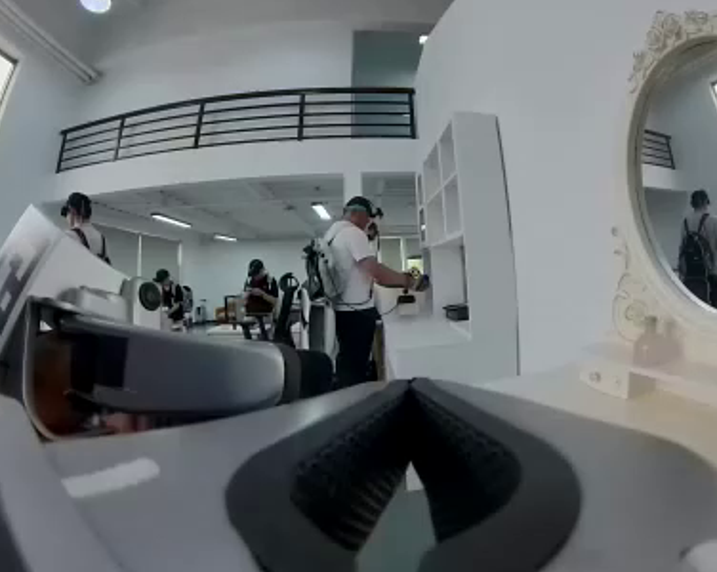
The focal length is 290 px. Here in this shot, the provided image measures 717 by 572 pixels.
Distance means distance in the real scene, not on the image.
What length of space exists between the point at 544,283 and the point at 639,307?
19.97 inches

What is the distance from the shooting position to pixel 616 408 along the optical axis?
456mm

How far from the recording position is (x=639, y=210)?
0.47 meters

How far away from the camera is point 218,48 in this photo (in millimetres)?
3552

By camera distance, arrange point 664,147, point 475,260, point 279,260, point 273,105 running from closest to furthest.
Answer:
point 664,147 → point 475,260 → point 273,105 → point 279,260

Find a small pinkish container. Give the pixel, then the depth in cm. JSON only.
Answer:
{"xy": [653, 346], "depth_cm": 41.7}

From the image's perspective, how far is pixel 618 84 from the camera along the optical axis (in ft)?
1.43

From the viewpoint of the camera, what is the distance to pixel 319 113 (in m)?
3.46

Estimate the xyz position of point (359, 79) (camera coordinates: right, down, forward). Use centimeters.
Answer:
(-9.1, -310.2, 370.3)

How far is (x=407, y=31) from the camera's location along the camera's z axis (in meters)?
3.43

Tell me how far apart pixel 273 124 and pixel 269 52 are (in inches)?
55.73

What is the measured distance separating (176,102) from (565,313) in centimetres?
537.0

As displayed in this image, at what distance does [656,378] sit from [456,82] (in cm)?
218.9

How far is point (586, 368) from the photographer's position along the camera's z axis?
1.916 ft

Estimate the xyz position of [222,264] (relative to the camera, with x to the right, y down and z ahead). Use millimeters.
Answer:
(-3148, -434, 6538)

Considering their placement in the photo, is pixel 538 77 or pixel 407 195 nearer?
pixel 538 77

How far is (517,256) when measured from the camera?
1197 mm

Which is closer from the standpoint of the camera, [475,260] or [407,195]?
[475,260]
